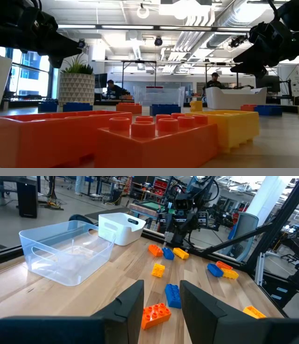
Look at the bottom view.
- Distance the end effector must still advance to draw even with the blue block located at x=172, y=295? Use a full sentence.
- Projected onto the approach axis, the distance from the fingertips to the blue block located at x=172, y=295 comes to 20.8cm.
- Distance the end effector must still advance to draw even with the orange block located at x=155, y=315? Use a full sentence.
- Projected onto the approach axis, the distance from the fingertips to the orange block located at x=155, y=315 comes to 13.3cm.
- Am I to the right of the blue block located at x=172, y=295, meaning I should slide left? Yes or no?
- No
